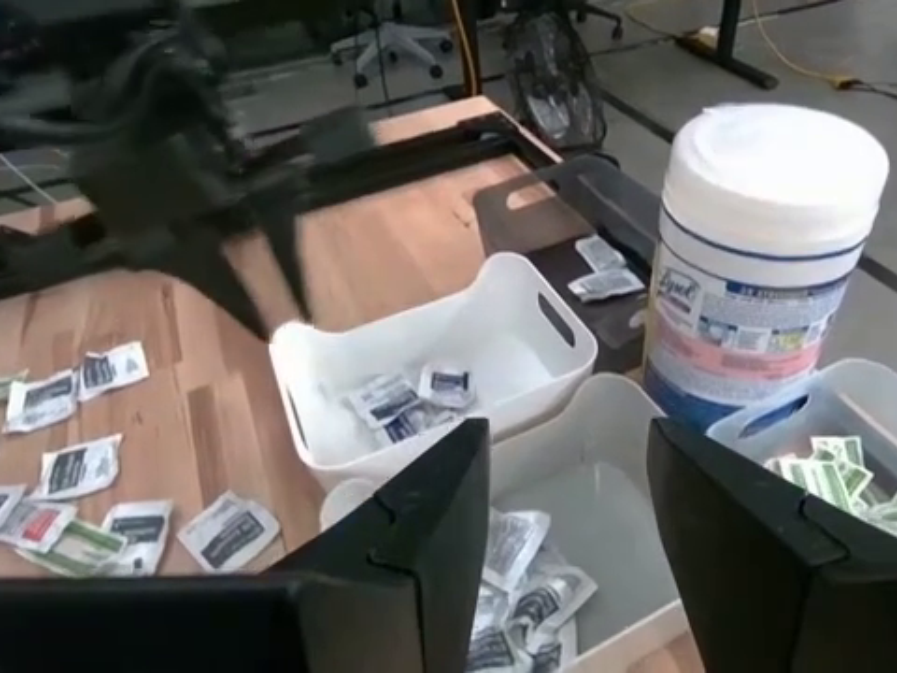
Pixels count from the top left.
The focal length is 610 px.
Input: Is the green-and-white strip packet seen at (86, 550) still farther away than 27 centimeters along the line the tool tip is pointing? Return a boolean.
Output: False
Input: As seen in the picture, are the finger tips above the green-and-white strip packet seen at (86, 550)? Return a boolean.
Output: True.
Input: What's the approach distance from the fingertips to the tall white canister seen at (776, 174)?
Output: Looking down the gripper's axis, the fingertips are behind the tall white canister by 19.4 centimeters.
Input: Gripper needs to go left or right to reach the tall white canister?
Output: The lateral correction needed for the tall white canister is to the right.
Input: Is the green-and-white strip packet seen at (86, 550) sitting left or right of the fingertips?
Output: With the gripper as reference, the green-and-white strip packet seen at (86, 550) sits to the left.
